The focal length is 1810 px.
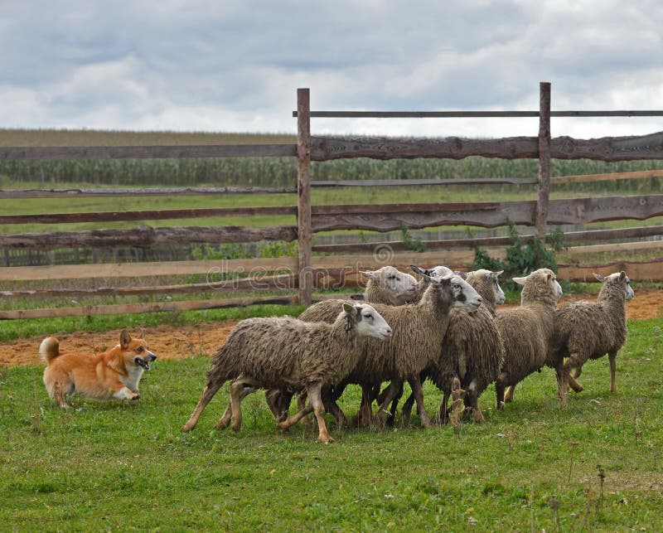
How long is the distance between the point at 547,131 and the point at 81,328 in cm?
1025

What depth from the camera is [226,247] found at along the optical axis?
165 feet

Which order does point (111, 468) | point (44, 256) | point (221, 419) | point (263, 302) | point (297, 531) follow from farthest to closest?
1. point (44, 256)
2. point (263, 302)
3. point (221, 419)
4. point (111, 468)
5. point (297, 531)

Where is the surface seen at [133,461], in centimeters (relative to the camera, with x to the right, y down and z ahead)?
(-176, 173, 1603)

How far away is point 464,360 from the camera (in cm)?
1914

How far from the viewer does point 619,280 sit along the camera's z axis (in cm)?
2261

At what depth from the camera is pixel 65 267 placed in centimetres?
3067

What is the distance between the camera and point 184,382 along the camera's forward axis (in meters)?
23.1

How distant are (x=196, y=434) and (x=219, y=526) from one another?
17.0ft

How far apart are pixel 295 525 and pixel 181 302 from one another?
746 inches

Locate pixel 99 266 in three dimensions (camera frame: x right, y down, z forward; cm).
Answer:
(-395, 0, 3077)

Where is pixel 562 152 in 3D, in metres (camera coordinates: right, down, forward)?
(4.51, -2.24, 35.37)

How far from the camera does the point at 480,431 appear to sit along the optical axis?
57.4ft

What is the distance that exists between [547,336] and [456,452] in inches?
202

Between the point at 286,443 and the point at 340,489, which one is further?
the point at 286,443

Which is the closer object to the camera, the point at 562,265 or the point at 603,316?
the point at 603,316

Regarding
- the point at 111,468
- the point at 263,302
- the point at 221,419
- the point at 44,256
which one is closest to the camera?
the point at 111,468

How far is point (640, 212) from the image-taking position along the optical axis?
123 feet

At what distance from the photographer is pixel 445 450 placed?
635 inches

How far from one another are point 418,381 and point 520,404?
7.76ft

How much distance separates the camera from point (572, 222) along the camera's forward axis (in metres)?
35.8

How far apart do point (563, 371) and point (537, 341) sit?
837 millimetres

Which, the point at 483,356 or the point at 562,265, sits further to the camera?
the point at 562,265
